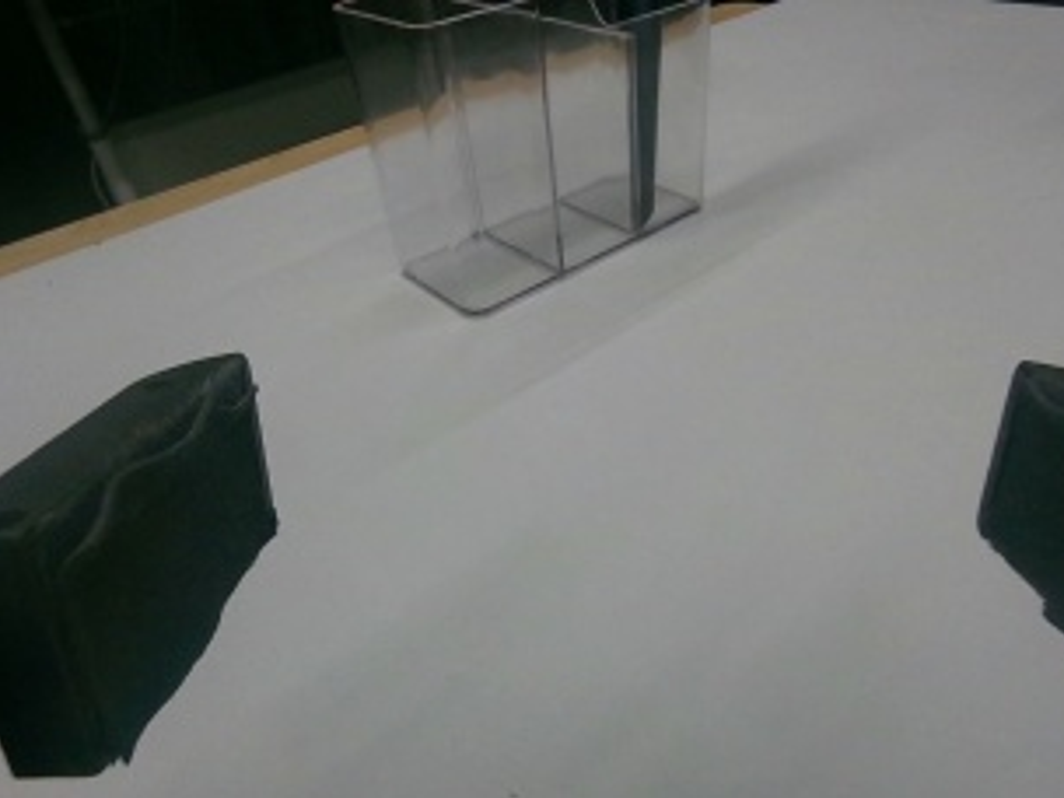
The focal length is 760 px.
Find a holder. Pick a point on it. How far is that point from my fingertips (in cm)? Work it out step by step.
Where the fingertips would meet: pixel (638, 433), depth ≈ 11.2 cm
Holder: pixel (530, 159), depth ≈ 26.7 cm
Ahead = object depth − fingertip depth = 26.7 − 11.2 = 15.5 cm
Right of the fingertips ≈ -2.4 cm
Down from the fingertips ≈ -9.4 cm
Straight-line distance = √(ahead² + right² + down²) = √(15.5² + (-2.4)² + (-9.4)²) = 18.3 cm
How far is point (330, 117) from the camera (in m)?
1.763
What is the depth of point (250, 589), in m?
0.196
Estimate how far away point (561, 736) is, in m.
0.158
